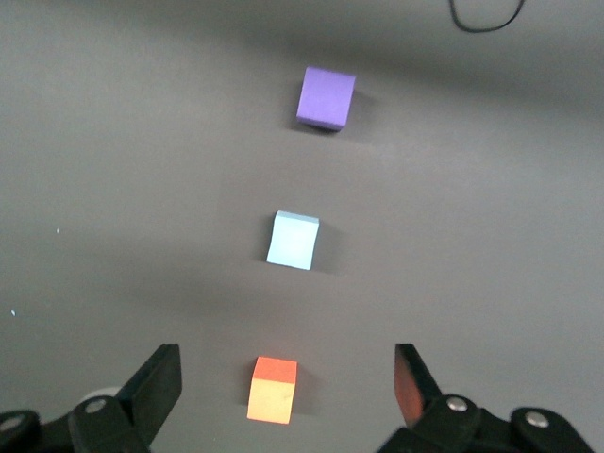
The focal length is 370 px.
If you stretched a string from the spot at pixel (455, 257) straight to the spot at pixel (362, 172), how long would it be?
Somewhere around 18.5 centimetres.
what depth is the spot at pixel (328, 142) at
It's roughly 51.3 centimetres from the lens.
How far off is the spot at pixel (405, 122) from whoever took this picture?
Depth: 50.6 centimetres.
How far off is the spot at pixel (310, 90) from the spot at pixel (328, 142)?
Looks like 8.7 centimetres.
Would the spot at pixel (310, 90) be farther from the viewpoint than the spot at pixel (455, 257)? (yes/no)
No.
What is the distance between the spot at pixel (544, 25) and the spot at pixel (361, 28), measured point to point?
24.3 centimetres or so.
